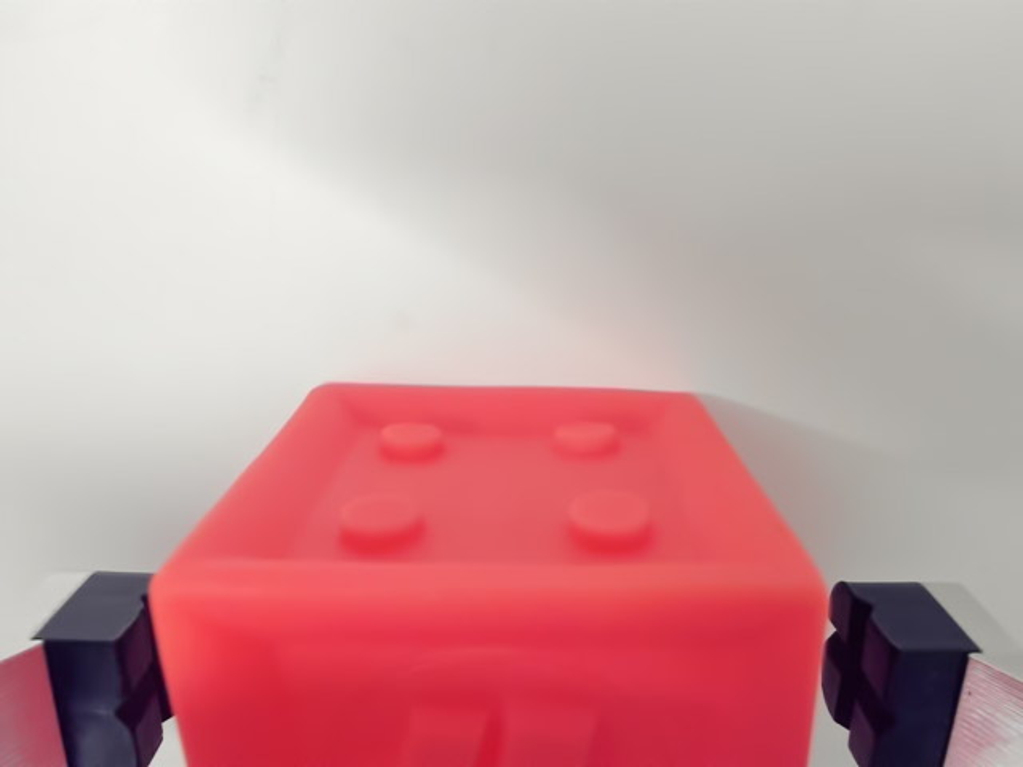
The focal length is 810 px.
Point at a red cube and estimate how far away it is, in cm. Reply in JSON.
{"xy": [445, 576], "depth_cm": 6.8}
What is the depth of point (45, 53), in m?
0.102
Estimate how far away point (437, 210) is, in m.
0.107
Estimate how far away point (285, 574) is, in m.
0.067
